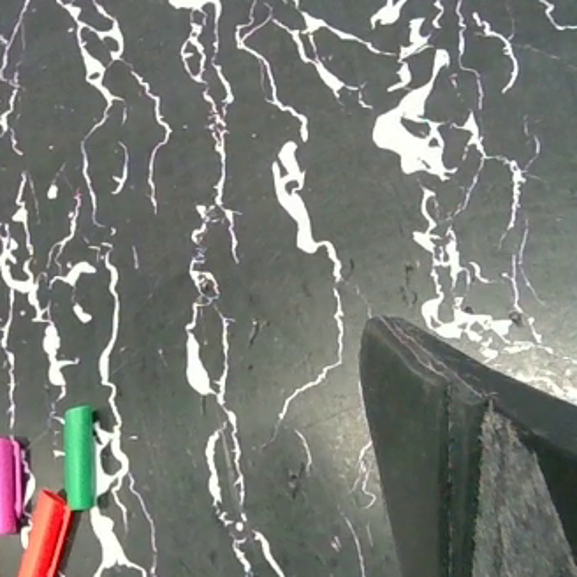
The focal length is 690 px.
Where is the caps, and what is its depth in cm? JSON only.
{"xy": [11, 518], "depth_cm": 29.6}
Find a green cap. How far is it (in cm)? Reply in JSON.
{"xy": [78, 458], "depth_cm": 28.9}
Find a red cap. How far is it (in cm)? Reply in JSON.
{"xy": [44, 546], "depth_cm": 28.3}
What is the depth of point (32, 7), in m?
0.40
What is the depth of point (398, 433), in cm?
12.3
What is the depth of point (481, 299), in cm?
25.5
